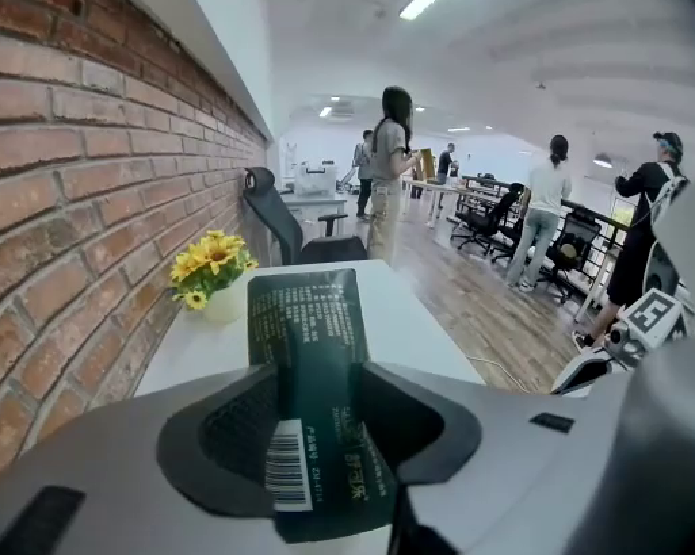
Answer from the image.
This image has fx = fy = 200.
Which would the camera see as farther away: the surface at (x=333, y=98) or the surface at (x=323, y=191)?
Answer:
Between the surface at (x=333, y=98) and the surface at (x=323, y=191), the greater distance from the camera belongs to the surface at (x=333, y=98).
Guess how far the surface at (x=445, y=98) is from the lens. In m, please.
Answer:
The estimated depth of the surface at (x=445, y=98) from the camera is 2.70 m.
Depth reading at the surface at (x=361, y=125), in m?
Answer:
From the viewpoint of this photo, the surface at (x=361, y=125) is 3.51 m away.
